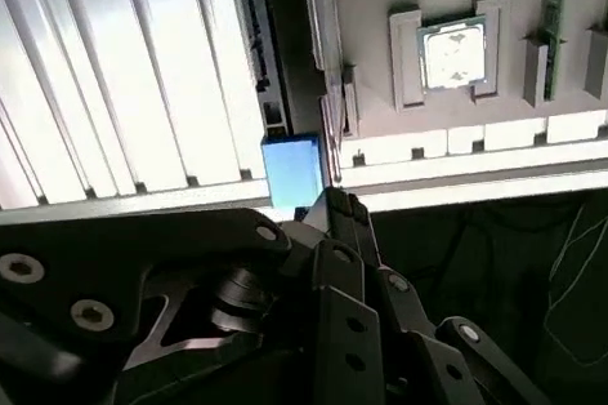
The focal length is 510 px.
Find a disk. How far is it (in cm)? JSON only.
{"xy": [293, 168], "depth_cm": 18.4}
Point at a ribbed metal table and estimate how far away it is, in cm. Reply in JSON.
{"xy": [86, 67], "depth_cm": 32.5}
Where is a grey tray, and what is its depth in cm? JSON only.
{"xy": [499, 118], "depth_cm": 31.8}
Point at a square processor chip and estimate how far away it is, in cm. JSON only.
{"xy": [454, 53], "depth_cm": 28.8}
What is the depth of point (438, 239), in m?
1.317
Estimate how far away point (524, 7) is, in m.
0.283
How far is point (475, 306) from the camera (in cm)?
142.5
